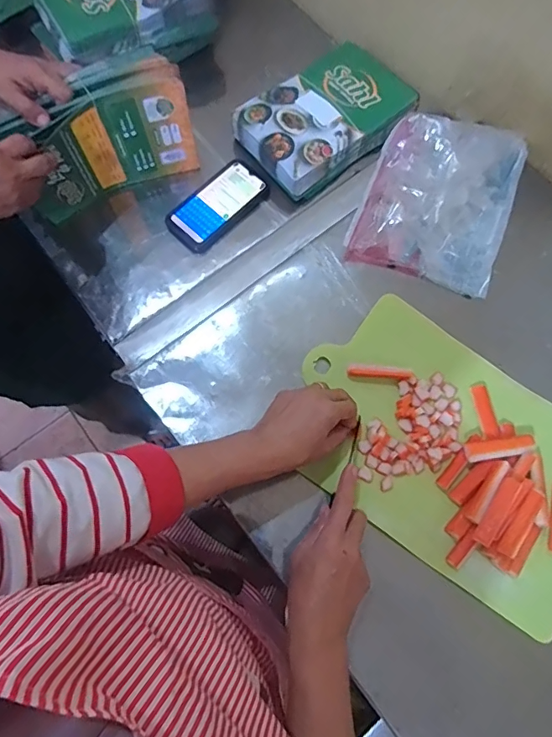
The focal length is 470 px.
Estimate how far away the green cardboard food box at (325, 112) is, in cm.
73.0
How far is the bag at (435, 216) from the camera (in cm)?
59.4
